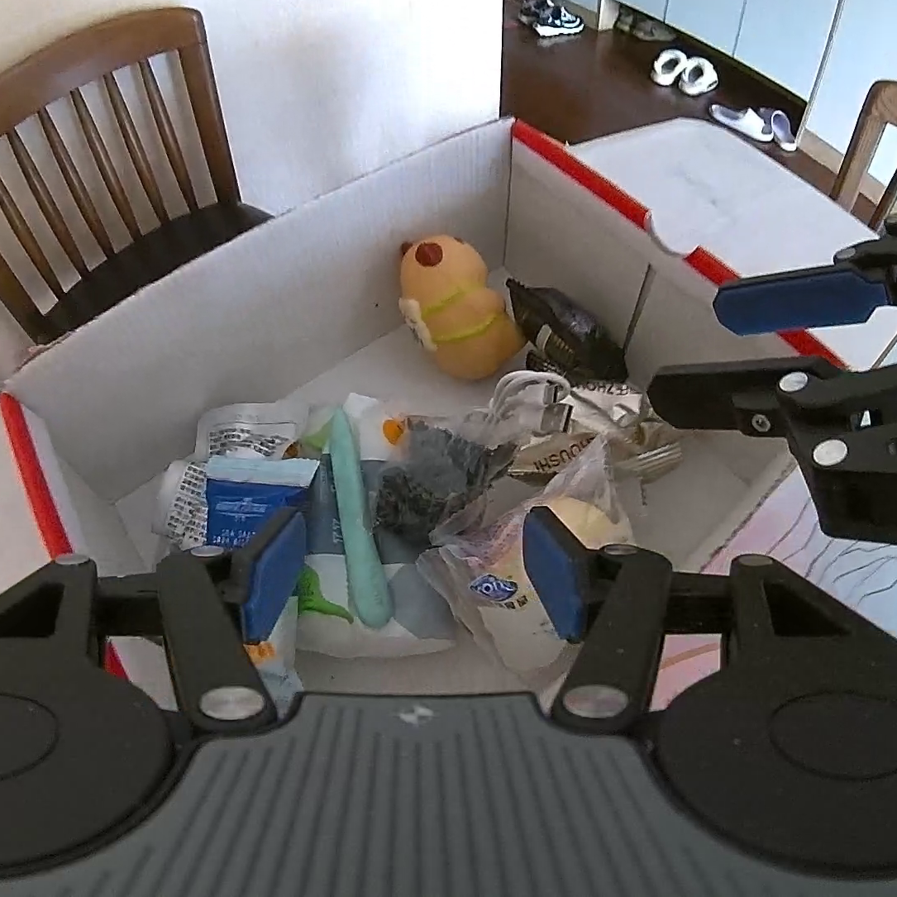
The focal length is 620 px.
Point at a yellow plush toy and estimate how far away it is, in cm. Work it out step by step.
Pixel: (459, 310)
Opposite edges: (411, 329), (491, 287)
Apparent size = √((491 - 411)² + (329 - 287)²) = 90 px
True size ≈ 4.4 cm
Distance = focal length · true size / apparent size = 620 · 4.4 / 90 = 30.3 cm
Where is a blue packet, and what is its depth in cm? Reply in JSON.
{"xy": [248, 504], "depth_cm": 23.1}
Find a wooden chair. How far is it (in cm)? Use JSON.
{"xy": [91, 153], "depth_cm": 79.2}
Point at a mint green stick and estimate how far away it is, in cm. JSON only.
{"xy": [355, 508], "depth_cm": 24.5}
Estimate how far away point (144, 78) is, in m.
0.767
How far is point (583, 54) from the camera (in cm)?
216.4
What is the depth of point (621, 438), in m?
0.254
